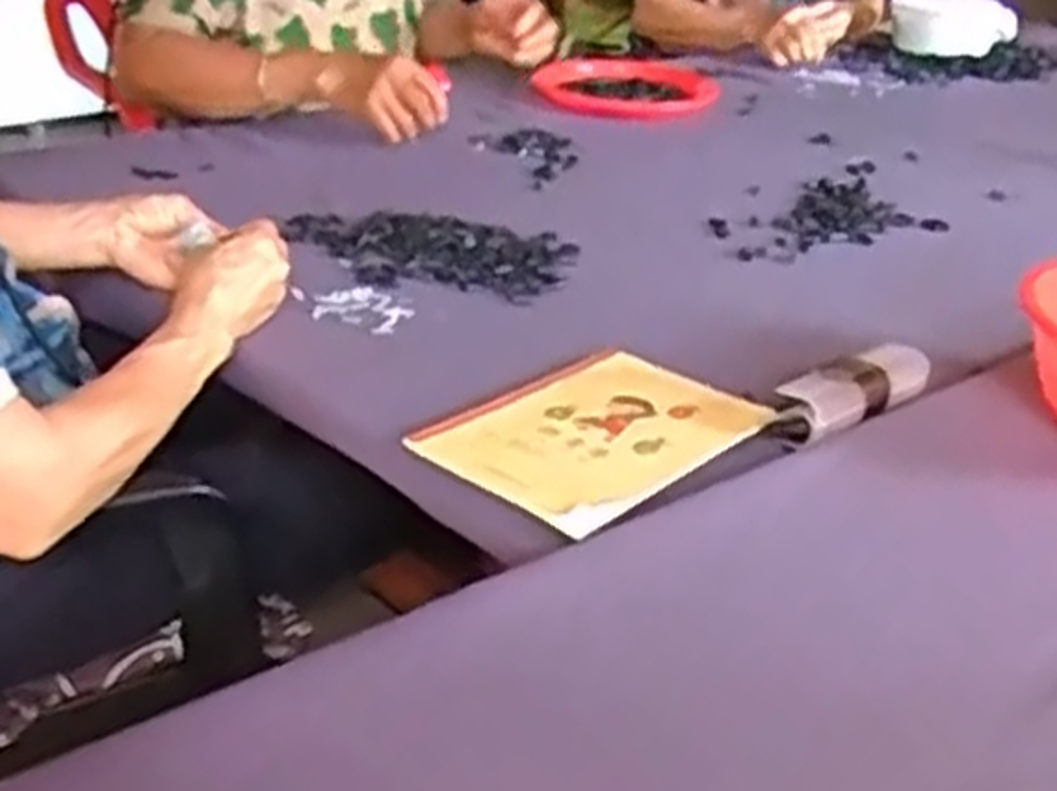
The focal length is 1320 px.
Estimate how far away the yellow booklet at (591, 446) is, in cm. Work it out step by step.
Edge pixels: (404, 446), (775, 412)
Physical size ≈ 24.3 cm
Apparent size = √((775 - 404)² + (446 - 412)²) = 373 px
Depth = focal length · physical size / apparent size = 1320 · 24.3 / 373 = 86.0 cm
